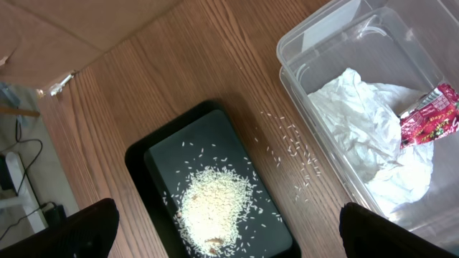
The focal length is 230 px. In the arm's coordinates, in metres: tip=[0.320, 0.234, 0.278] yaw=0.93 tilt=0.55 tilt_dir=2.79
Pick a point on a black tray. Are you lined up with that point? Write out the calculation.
Black tray: pixel (156, 155)
Spot straight below the gripper: (260, 163)
Gap right in the image ≈ -0.181 m
Gap up in the image ≈ 0.011 m
Image right, in the arm's axes = (cos(yaw), sin(yaw)) = (cos(0.93), sin(0.93)) = (0.598, 0.802)
Image up, in the arm's axes = (-sin(yaw), cos(yaw)) = (-0.802, 0.598)
Move = gap right × image right + gap up × image up = -0.181 × (0.598, 0.802) + 0.011 × (-0.802, 0.598) = (-0.117, -0.139) m
New position = tip + move = (0.320, 0.234) + (-0.117, -0.139) = (0.203, 0.095) m
Distance to move = √((-0.117)² + (-0.139)²) = 0.182 m
Lined up (within 0.02 m)? 0.182 ≥ 0.02, so no
